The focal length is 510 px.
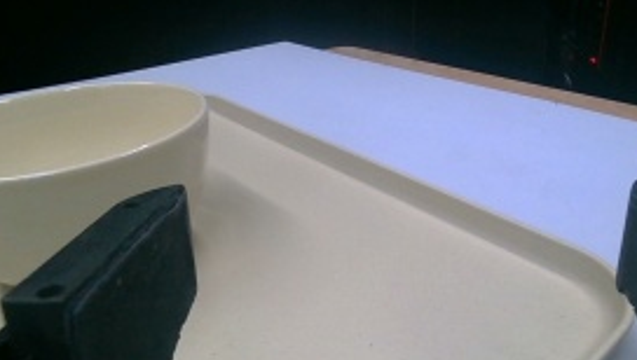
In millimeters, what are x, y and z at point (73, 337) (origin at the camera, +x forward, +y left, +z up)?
(61, 28, -18)

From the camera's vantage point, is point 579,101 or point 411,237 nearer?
point 411,237

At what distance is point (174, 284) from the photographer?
0.279 ft

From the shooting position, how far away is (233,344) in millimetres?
185

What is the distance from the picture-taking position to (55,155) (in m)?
0.272

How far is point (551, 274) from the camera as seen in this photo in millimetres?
203

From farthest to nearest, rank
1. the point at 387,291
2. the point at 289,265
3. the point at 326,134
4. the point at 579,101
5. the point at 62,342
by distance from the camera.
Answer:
the point at 579,101 > the point at 326,134 > the point at 289,265 > the point at 387,291 > the point at 62,342

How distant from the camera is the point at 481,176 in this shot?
0.961ft

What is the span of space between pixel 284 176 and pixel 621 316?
0.635ft

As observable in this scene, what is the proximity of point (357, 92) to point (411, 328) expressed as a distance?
30.5 centimetres

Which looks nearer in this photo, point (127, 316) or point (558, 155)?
point (127, 316)

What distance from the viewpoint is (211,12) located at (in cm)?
106.8

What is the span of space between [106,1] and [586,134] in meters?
0.855

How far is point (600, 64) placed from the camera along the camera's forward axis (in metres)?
1.835

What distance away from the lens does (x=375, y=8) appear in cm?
138.8

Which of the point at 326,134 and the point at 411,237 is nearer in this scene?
the point at 411,237

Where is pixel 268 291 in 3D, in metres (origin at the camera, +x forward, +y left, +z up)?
(0.212, 0.020, -0.046)

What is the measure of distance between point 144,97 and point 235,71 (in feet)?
0.959

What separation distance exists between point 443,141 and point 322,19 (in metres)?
1.007

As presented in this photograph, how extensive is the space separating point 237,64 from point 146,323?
535 millimetres

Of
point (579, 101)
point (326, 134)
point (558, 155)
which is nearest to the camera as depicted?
point (558, 155)

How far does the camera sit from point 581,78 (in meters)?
1.861

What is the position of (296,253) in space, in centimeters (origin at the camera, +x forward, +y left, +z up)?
(23.5, 1.0, -3.4)
